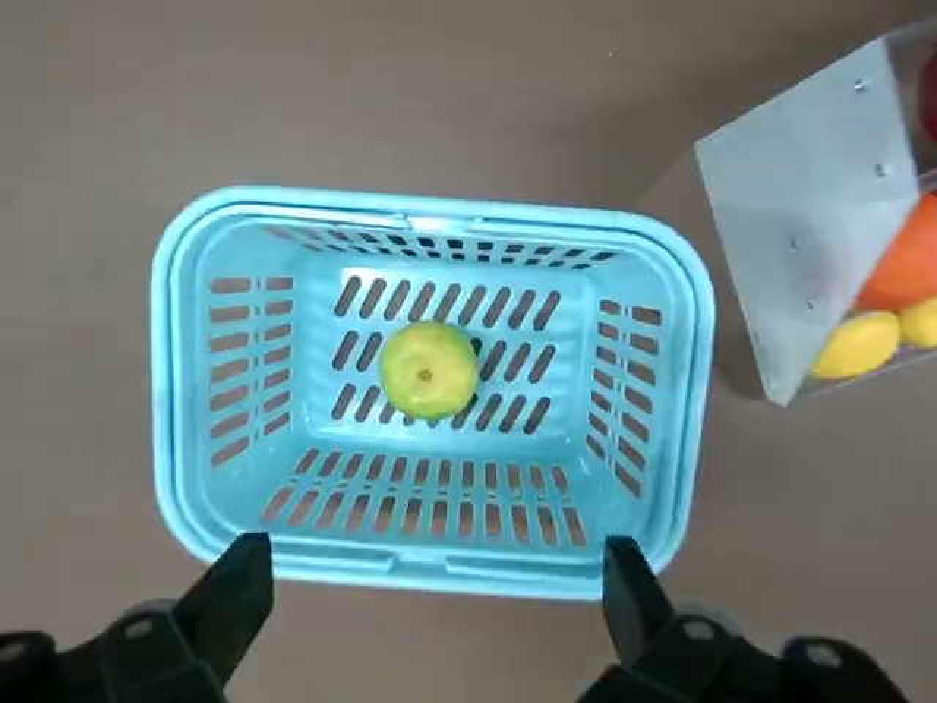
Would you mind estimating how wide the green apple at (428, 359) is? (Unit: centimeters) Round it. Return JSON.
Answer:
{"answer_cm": 8}
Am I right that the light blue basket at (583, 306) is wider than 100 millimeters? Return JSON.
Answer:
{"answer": true}
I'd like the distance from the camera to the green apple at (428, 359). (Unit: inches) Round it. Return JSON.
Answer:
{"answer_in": 17}
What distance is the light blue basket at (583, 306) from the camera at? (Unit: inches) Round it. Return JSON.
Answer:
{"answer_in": 20}
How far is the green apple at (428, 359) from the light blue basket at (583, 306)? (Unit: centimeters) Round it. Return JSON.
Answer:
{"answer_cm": 15}
